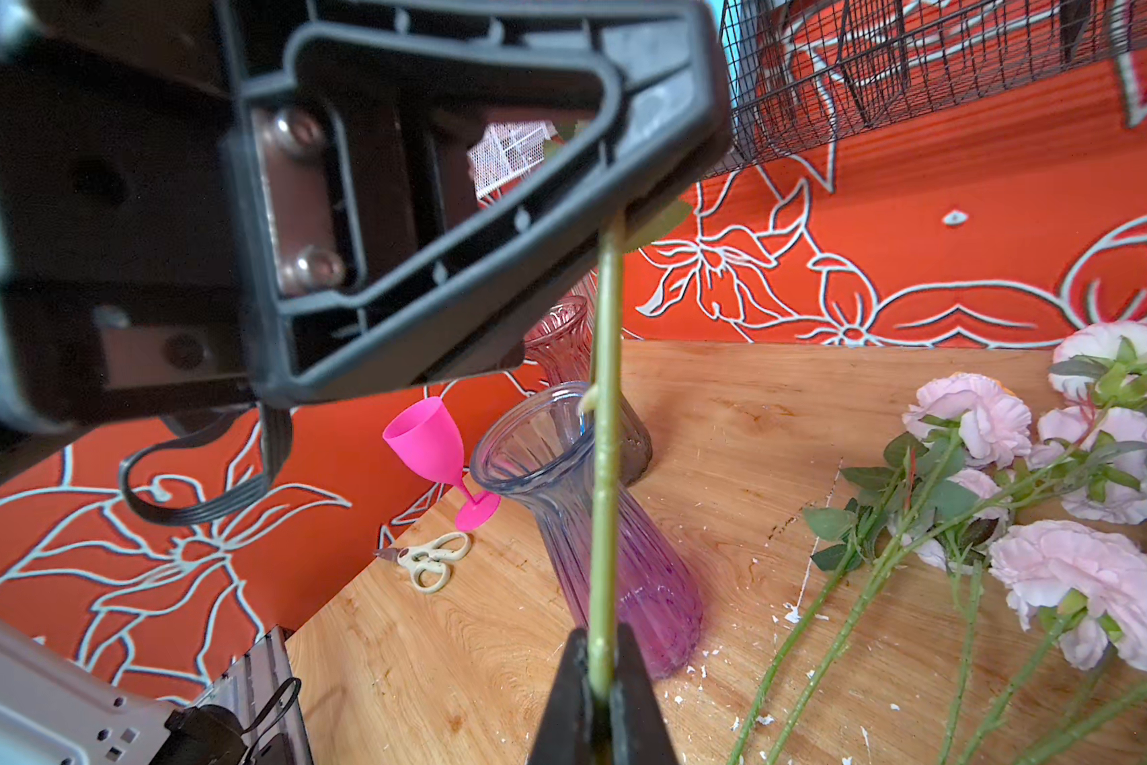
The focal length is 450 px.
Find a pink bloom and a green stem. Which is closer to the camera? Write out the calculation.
Pink bloom: at (968, 399), depth ≈ 33.9 cm
Green stem: at (1026, 761), depth ≈ 24.6 cm
Comparison: 24.6 < 33.9
Closer: green stem
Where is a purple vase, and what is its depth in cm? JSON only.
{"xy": [520, 458], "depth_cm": 32.5}
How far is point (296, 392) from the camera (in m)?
0.076
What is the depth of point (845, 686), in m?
0.309
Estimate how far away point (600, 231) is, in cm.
7.3
